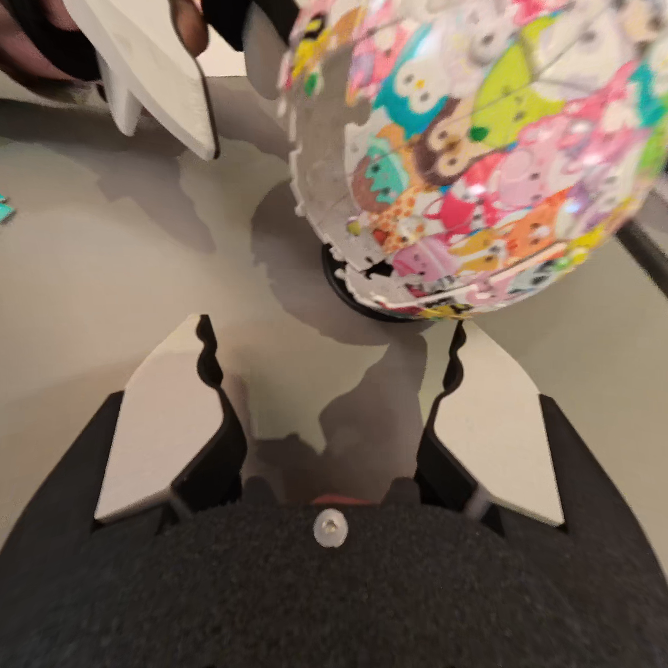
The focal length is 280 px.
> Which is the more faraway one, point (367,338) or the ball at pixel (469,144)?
Point (367,338).
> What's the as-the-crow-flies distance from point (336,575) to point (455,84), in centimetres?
9 cm.
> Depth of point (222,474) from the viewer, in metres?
0.07 m.
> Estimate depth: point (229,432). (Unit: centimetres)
7 cm.
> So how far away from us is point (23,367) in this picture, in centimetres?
15 cm.
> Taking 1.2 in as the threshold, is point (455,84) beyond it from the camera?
Yep.
